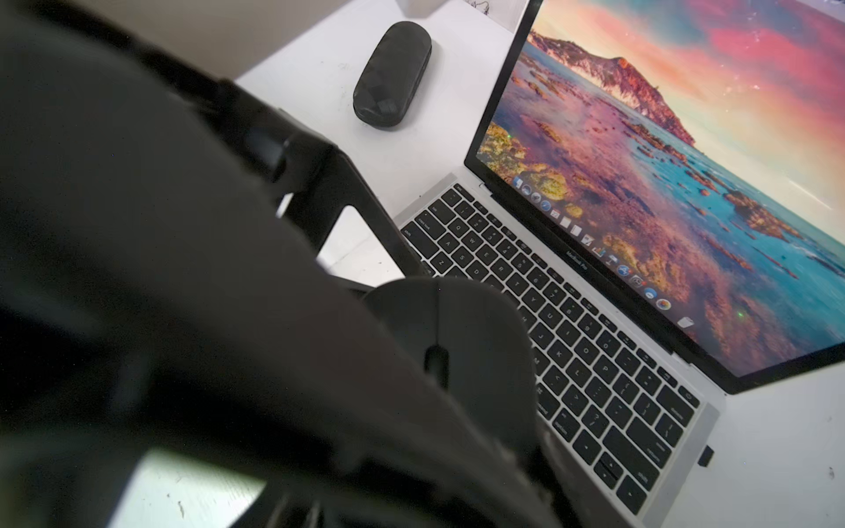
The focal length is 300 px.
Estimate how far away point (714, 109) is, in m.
0.180
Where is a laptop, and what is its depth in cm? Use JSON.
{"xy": [641, 202], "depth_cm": 22.7}
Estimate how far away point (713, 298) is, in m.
0.220
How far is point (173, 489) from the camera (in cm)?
21.4
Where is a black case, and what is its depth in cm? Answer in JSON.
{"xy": [385, 89], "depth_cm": 34.2}
